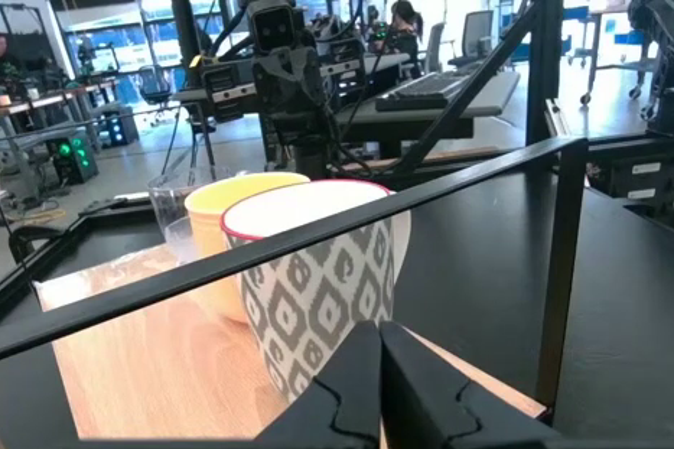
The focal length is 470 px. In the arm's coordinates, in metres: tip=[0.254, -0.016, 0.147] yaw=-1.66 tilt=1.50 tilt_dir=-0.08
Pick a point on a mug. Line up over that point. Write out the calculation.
Mug: pixel (318, 290)
Going straight down, the gripper lands: below the image
Offset right in the image ~ -0.021 m
Offset up in the image ~ 0.091 m
Image right, in the arm's axes = (cos(yaw), sin(yaw)) = (cos(-1.66), sin(-1.66)) = (-0.089, -0.996)
Image up, in the arm's axes = (-sin(yaw), cos(yaw)) = (0.996, -0.089)
Move = offset right * image right + offset up * image up = -0.021 * (-0.089, -0.996) + 0.091 * (0.996, -0.089) = (0.093, 0.013) m
Goal = tip + move = (0.254, -0.016) + (0.093, 0.013) = (0.347, -0.003) m
Length of the move = sqrt(0.093**2 + 0.013**2) = 0.094 m
Already lined up (within 0.02 m)? 0.094 >= 0.02, so no
